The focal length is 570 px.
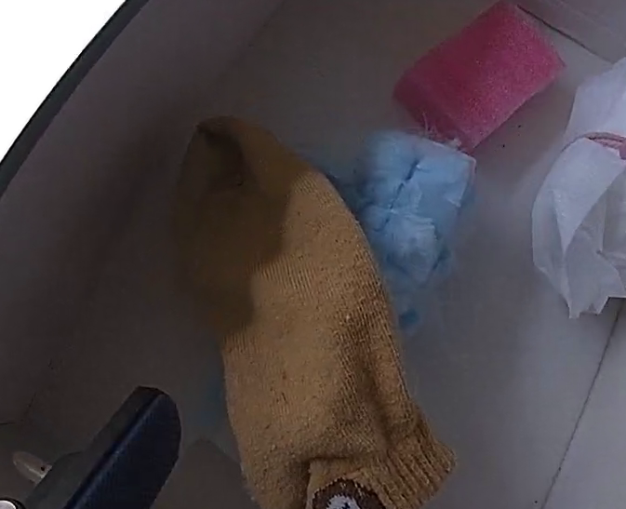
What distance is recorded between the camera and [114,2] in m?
0.854

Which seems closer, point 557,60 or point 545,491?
point 545,491

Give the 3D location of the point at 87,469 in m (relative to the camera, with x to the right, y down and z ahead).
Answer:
(-0.037, 0.034, 0.082)

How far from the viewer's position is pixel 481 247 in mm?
222

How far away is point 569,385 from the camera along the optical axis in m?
0.212

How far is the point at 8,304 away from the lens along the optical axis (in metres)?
0.146

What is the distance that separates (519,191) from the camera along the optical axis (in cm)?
22.9

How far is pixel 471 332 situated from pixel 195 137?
12.6cm

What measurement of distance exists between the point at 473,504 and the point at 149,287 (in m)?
0.147

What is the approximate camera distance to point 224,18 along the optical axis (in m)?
0.189

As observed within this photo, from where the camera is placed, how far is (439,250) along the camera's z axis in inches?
7.00

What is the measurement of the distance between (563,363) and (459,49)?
0.449ft

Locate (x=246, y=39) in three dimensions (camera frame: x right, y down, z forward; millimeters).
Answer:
(-30, -88, 227)

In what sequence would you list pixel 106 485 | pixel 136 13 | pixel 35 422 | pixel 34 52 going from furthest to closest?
pixel 34 52 > pixel 35 422 > pixel 136 13 > pixel 106 485

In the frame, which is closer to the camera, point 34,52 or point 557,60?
point 557,60

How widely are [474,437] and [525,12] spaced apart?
20.1cm

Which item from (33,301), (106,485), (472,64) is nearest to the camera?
(106,485)

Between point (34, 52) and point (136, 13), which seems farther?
point (34, 52)

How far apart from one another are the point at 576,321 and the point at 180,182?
0.541 ft

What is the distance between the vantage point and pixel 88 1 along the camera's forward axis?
0.853 metres

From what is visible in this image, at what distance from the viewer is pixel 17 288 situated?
0.148 metres

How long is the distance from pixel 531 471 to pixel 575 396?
0.036m

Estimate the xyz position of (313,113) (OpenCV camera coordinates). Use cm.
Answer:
(-0.1, -5.7, 23.0)
